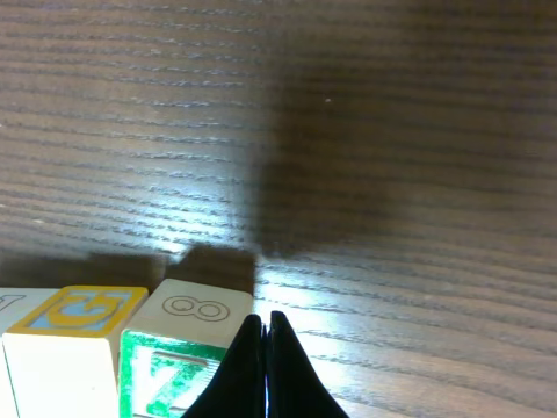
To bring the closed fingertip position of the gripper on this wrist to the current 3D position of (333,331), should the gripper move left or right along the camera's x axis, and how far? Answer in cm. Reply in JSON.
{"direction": "right", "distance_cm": 2.3}

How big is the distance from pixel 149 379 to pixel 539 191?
117 millimetres

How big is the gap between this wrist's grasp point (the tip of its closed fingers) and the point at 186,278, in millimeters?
37

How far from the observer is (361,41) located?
10.0 centimetres

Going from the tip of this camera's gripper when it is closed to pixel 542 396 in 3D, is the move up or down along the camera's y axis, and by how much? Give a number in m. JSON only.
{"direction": "down", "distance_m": 0.024}

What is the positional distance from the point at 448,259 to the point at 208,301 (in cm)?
7.2

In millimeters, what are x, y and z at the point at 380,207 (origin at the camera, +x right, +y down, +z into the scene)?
(29, -1, 111)

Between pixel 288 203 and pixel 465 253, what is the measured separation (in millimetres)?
54

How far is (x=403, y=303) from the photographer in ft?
0.39

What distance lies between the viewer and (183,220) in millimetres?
115

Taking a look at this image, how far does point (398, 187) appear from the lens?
0.357ft

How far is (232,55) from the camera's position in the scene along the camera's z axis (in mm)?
103

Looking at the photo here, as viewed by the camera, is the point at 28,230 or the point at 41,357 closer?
the point at 41,357

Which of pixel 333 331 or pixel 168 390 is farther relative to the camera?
pixel 333 331

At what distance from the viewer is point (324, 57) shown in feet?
0.33

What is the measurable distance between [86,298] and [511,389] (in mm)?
136

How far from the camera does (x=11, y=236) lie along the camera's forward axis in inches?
4.73

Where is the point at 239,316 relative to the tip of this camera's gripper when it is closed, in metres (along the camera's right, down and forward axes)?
(-0.006, -0.004, 0.011)

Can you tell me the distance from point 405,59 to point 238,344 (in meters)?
0.08

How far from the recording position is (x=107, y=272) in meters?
0.12

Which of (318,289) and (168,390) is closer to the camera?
(168,390)

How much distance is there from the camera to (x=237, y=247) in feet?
0.38

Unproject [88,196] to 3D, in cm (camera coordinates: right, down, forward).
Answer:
(-6.0, -0.4, 11.5)

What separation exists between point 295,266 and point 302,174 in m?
0.03

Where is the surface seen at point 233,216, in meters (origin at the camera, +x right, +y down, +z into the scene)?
(-0.014, 0.002, 0.114)
